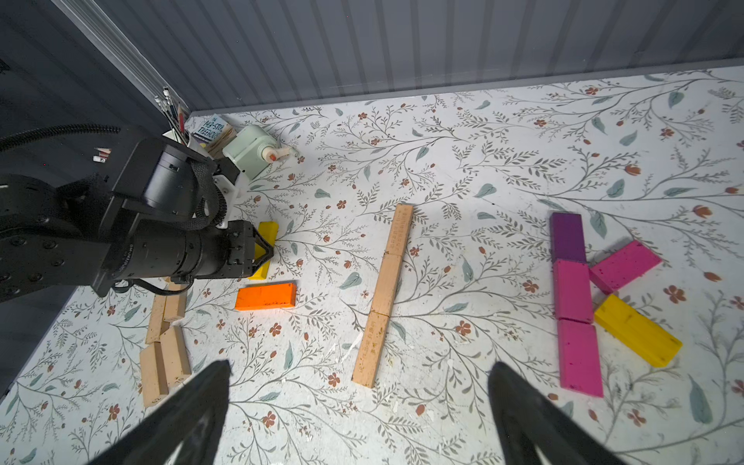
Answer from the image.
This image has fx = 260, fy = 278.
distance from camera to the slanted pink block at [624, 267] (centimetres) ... 28
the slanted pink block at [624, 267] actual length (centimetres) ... 7
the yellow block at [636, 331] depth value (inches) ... 10
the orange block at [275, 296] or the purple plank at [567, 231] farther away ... orange block
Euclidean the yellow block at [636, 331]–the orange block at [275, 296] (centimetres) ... 41
